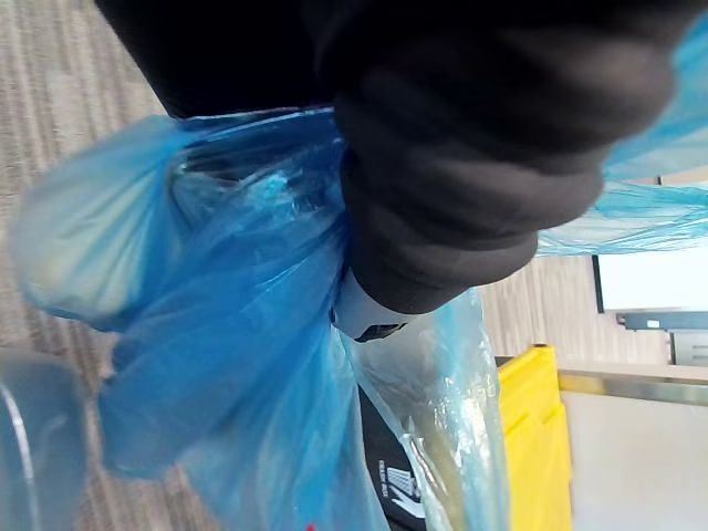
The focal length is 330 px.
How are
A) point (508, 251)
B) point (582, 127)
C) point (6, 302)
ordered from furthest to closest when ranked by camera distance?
point (6, 302) → point (508, 251) → point (582, 127)

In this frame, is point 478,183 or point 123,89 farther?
point 123,89

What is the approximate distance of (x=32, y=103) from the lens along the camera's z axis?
49.5cm

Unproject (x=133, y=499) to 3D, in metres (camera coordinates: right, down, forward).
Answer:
(-0.365, 0.355, 0.530)

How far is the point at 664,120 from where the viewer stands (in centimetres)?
7.9

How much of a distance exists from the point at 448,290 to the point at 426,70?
0.051 meters

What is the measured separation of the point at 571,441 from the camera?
64.8cm

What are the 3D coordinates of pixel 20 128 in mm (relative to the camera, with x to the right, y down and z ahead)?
(-506, -221, 484)

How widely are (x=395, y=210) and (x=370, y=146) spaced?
1.4 cm

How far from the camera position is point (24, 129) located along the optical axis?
487mm

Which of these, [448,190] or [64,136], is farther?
[64,136]

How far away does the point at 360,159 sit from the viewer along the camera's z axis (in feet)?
0.219

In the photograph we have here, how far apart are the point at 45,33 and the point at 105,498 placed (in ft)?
2.397

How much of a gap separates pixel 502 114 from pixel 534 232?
0.037 m

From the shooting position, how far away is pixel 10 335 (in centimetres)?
45.9

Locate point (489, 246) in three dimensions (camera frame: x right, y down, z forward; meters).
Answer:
(0.027, -0.007, 0.071)

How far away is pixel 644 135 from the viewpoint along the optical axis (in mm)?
84

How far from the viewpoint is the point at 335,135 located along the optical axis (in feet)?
0.296

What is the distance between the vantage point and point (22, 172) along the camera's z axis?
0.484m

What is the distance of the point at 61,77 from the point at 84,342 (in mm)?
420

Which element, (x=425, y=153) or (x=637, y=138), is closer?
(x=425, y=153)

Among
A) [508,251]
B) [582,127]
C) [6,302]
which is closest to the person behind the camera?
[582,127]

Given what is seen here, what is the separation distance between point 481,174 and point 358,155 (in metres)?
0.025
